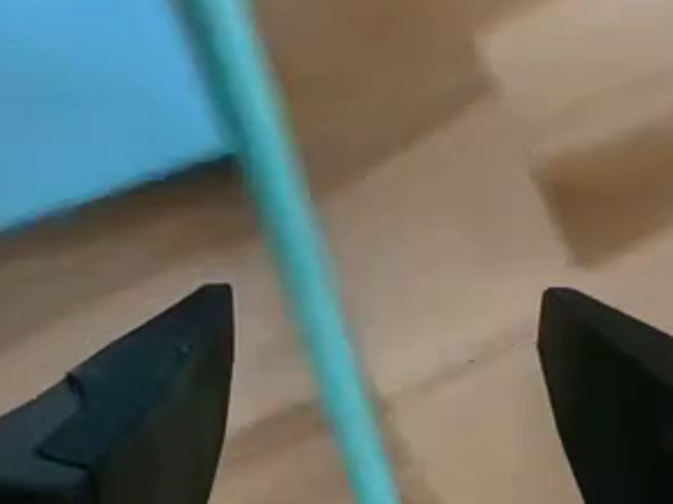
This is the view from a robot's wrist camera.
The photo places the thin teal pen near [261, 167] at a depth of 11.8 cm.
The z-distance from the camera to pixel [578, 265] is 13.0 cm.
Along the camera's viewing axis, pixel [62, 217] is 12.2 cm out.
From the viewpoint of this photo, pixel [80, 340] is 13.1 cm away.
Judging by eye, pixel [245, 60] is 11.2 cm from the camera.
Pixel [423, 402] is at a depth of 13.9 cm.
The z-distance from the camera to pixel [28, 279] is 12.6 cm.
